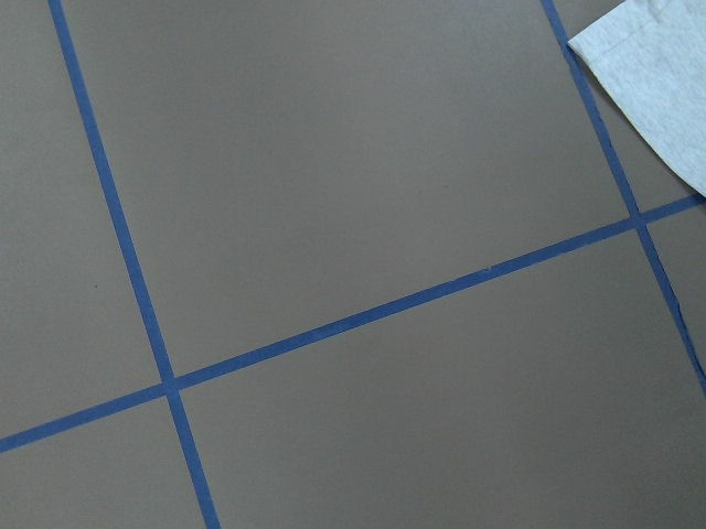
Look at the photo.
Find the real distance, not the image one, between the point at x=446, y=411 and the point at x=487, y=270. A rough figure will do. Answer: 12 cm.
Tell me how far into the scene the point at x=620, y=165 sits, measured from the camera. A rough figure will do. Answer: 43 cm.
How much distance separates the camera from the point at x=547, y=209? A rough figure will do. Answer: 43 cm.
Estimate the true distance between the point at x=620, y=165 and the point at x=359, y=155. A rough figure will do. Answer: 22 cm.
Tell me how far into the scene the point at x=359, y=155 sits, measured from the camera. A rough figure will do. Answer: 43 cm.
